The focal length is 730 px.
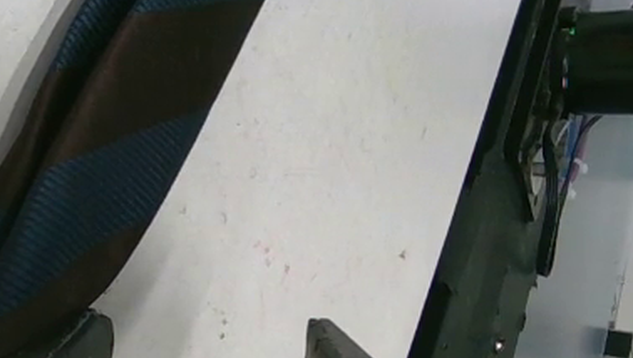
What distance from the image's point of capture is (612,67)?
0.447 m

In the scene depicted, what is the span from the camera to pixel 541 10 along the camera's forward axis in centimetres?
45.7

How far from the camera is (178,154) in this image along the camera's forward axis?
0.503 ft

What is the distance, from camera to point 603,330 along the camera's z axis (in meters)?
0.811

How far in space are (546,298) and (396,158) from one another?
0.300 meters

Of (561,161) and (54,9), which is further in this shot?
(561,161)

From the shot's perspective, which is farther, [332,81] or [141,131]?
[332,81]

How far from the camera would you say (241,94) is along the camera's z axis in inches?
7.52

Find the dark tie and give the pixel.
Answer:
[94,158]

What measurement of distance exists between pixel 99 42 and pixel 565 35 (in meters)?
0.375

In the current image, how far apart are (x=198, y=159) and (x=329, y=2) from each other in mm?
78

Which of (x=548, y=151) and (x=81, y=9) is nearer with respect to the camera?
(x=81, y=9)

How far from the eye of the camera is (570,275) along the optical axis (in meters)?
0.610

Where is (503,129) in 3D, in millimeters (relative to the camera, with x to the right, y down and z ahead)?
(98, -25, 406)

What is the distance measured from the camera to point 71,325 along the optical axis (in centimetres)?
12.6

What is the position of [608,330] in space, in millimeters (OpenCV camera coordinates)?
(325, 172, 846)

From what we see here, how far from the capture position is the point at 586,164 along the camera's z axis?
57.0cm

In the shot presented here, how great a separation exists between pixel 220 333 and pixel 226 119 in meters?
0.056
